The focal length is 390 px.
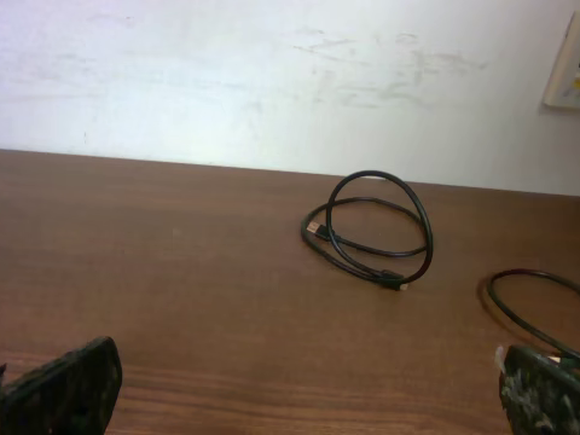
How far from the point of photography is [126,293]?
1.197ft

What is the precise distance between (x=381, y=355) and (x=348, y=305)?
63 millimetres

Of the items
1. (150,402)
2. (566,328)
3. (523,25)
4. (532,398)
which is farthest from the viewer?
(523,25)

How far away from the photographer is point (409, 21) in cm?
51.0

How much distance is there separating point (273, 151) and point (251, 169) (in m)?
0.04

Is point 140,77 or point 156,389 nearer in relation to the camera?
point 156,389

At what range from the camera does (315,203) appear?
0.54 meters

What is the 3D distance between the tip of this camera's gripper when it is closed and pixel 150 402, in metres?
0.22

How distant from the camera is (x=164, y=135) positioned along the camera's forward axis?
61.5cm

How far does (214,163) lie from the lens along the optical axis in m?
0.63

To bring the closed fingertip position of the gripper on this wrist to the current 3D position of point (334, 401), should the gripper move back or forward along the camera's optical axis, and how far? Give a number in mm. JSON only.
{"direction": "forward", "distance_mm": 181}

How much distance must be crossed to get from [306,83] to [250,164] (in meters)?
0.15

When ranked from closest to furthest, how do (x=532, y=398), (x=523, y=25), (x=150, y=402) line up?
(x=532, y=398), (x=150, y=402), (x=523, y=25)

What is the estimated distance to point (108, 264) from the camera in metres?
0.40

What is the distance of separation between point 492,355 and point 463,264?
0.435ft

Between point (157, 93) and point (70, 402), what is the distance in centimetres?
57.0

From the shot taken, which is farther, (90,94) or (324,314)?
(90,94)

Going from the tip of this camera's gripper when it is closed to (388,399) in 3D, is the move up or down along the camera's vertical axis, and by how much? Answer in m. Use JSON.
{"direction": "down", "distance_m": 0.097}

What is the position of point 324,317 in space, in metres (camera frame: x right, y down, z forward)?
(0.031, 0.089, 0.349)

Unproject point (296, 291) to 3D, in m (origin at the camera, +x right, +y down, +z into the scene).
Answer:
(0.007, 0.071, 0.377)

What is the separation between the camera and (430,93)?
1.817 ft

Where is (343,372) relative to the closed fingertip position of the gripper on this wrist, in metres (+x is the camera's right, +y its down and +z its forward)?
(0.036, 0.084, 0.203)

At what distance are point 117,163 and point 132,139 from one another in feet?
0.14

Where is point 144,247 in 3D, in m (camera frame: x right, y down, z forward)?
(-0.155, 0.032, 0.429)

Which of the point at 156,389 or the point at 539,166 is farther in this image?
the point at 539,166

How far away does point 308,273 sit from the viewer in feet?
1.32

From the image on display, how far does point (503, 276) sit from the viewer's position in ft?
1.35
